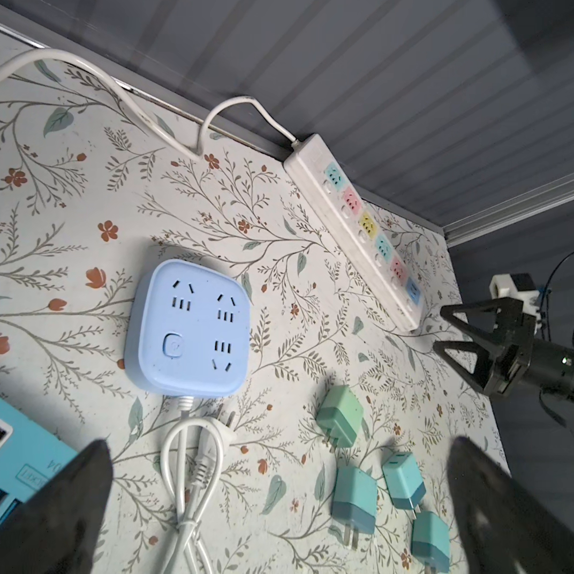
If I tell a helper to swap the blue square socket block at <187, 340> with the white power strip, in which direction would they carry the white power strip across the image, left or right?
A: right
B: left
B: left
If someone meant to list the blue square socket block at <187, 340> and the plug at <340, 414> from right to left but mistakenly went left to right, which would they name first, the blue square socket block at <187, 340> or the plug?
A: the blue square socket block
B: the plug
A: the blue square socket block
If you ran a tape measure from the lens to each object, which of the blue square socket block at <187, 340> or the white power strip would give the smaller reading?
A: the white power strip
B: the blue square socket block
B: the blue square socket block
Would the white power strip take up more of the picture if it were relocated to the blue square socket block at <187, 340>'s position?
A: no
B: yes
B: yes
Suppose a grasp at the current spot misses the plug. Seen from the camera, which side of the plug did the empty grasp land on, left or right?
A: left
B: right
A: left
